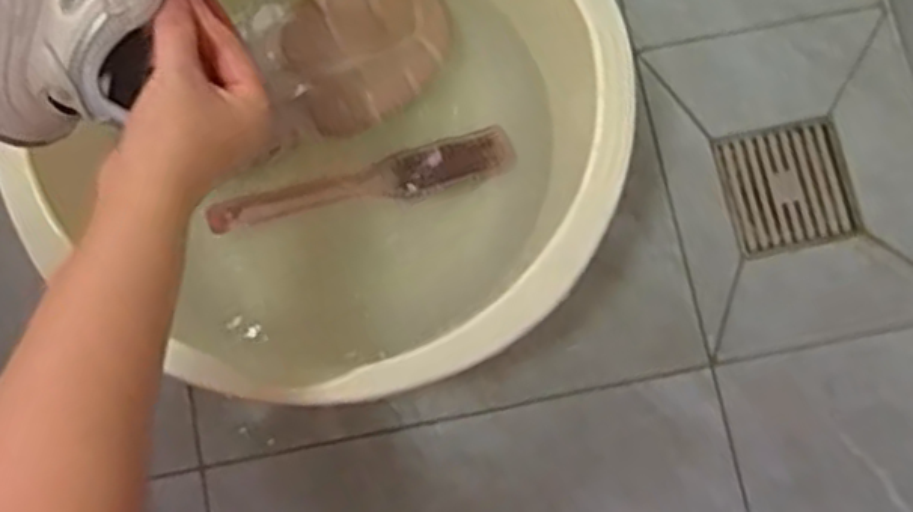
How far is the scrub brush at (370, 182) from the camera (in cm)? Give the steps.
Opposite edges: (211, 230), (511, 145)
True size across the line of sight ≈ 23.1 cm
Apparent size = √((511 − 211)² + (230 − 145)²) = 312 px
Focal length ≈ 950 px
Distance from the camera = focal length × true size ÷ apparent size = 950 × 23.1 ÷ 312 = 70.3 cm
